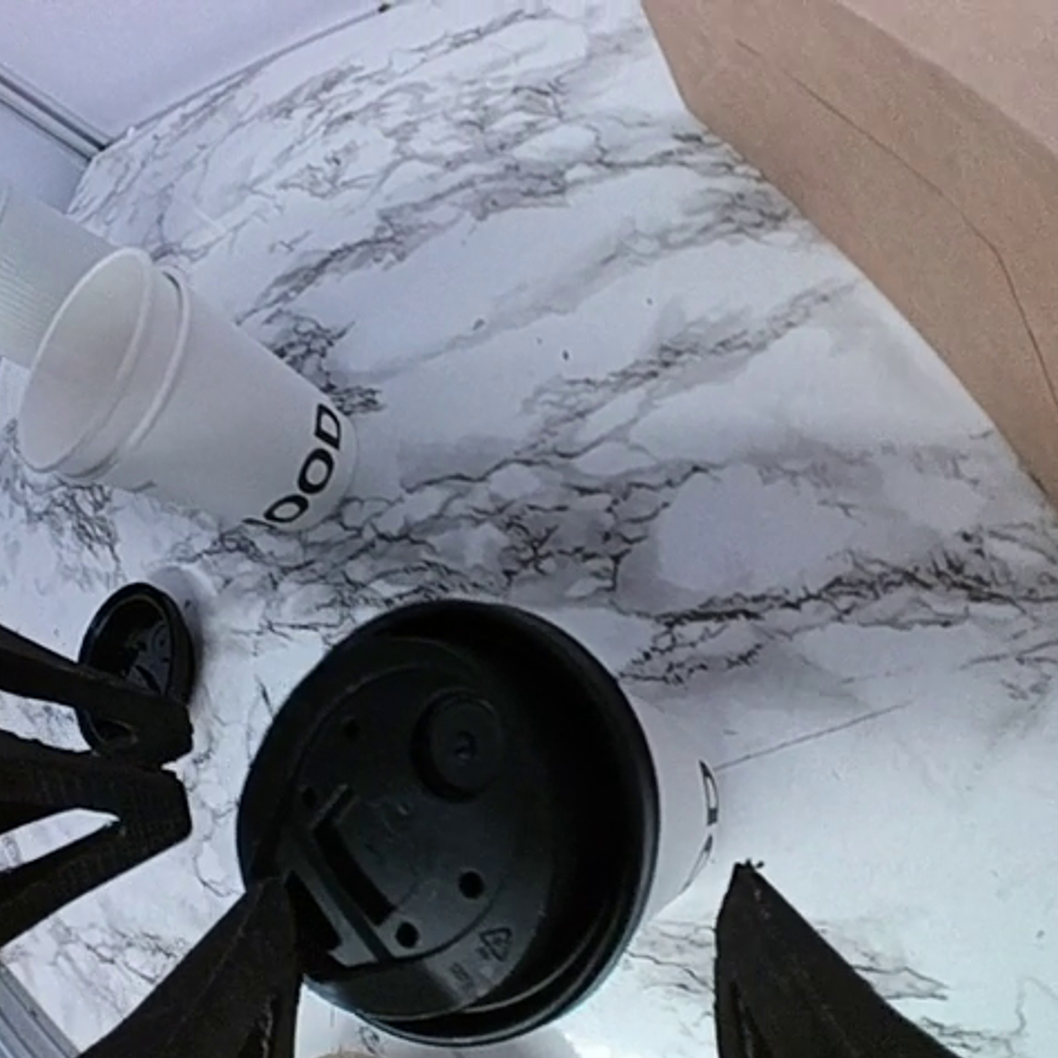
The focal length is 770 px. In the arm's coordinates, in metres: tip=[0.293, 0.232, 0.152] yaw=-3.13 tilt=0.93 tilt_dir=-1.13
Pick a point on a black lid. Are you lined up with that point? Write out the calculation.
Black lid: at (449, 804)
Going straight down, the gripper lands at: (578, 900)
Gap right in the picture ≈ -0.022 m
Gap up in the picture ≈ 0.016 m
Picture right, in the arm's axes = (cos(yaw), sin(yaw)) = (cos(-3.13), sin(-3.13)) = (-1.000, -0.012)
Picture up, in the arm's axes = (-sin(yaw), cos(yaw)) = (0.012, -1.000)
Move = gap right × picture right + gap up × picture up = -0.022 × (-1.000, -0.012) + 0.016 × (0.012, -1.000) = (0.022, -0.016) m
Target = tip + move = (0.293, 0.232) + (0.022, -0.016) = (0.315, 0.216) m
Distance to move = √(0.022² + (-0.016)²) = 0.027 m
Lined up (within 0.02 m)? 0.027 ≥ 0.02, so no
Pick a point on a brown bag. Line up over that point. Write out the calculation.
Brown bag: at (1014, 161)
Going straight down, the gripper lands at: (578, 900)
Gap right in the picture ≈ 0.100 m
Gap up in the picture ≈ 0.124 m
Picture right, in the arm's axes = (cos(yaw), sin(yaw)) = (cos(-3.13), sin(-3.13)) = (-1.000, -0.012)
Picture up, in the arm's axes = (-sin(yaw), cos(yaw)) = (0.012, -1.000)
Move = gap right × picture right + gap up × picture up = 0.100 × (-1.000, -0.012) + 0.124 × (0.012, -1.000) = (-0.099, -0.125) m
Target = tip + move = (0.293, 0.232) + (-0.099, -0.125) = (0.194, 0.107) m
Distance to move = √((-0.099)² + (-0.125)²) = 0.159 m
Lined up before the move (within 0.02 m)? 0.159 ≥ 0.02, so no
